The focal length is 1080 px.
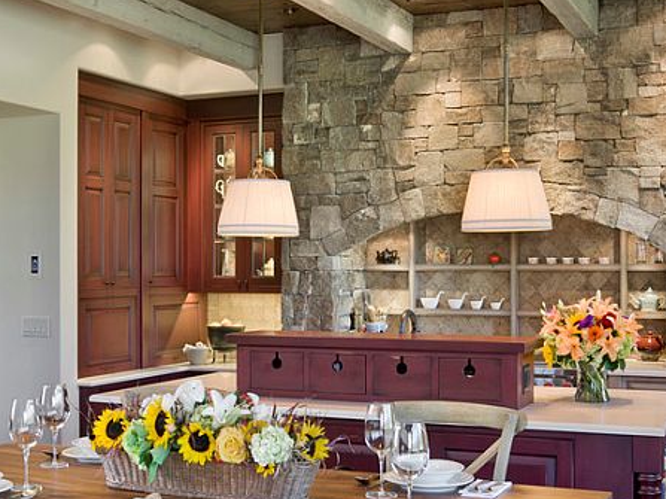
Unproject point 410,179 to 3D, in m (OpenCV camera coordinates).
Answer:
(0.48, -0.44, 6.77)

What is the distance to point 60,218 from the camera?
6.24 metres

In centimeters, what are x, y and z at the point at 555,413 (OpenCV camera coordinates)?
(84, 62, 409)

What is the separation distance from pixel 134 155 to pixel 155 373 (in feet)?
4.69

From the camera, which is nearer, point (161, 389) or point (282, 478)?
point (282, 478)

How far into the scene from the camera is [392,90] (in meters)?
6.82

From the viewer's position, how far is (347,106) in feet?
22.8

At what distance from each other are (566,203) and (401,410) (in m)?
3.33

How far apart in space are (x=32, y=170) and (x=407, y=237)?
2.45 metres

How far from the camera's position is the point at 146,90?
7.21 meters

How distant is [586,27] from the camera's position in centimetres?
610

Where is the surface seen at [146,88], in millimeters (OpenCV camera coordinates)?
(-1234, -1064, 7172)

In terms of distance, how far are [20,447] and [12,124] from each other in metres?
3.51

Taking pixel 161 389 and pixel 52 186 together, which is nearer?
pixel 161 389

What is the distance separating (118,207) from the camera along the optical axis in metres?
6.89

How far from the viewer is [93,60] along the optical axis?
21.4 feet

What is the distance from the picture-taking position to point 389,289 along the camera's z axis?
7245 millimetres

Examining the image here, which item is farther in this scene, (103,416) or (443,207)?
(443,207)

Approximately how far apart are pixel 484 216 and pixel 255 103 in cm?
302

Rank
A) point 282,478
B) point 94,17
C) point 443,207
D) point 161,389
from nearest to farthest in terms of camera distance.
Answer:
point 282,478 < point 161,389 < point 94,17 < point 443,207

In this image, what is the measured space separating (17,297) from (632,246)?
374 cm

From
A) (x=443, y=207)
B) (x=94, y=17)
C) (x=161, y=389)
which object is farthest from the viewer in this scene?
(x=443, y=207)

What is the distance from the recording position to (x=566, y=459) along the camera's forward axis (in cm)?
395
